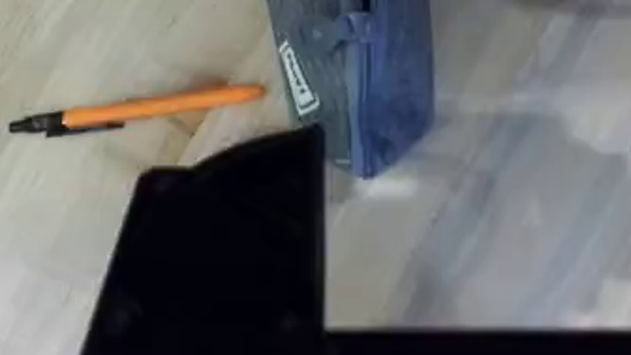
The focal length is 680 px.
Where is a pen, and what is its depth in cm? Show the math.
Location: (92, 119)
Edge pixels: (10, 130), (262, 95)
Apparent span = √((262 - 10)² + (130 - 95)²) = 254 px
Physical span ≈ 14.6 cm
Distance from the camera = focal length · physical span / apparent span = 680 · 14.6 / 254 = 39.1 cm
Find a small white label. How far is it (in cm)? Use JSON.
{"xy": [305, 98], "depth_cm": 34.0}
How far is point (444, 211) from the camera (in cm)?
37.3
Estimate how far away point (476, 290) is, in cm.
36.6
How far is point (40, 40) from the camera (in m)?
0.40
